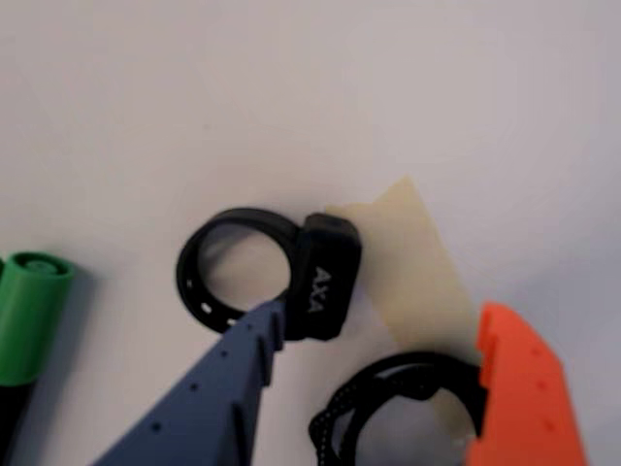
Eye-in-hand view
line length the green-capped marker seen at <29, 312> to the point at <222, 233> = 42 mm
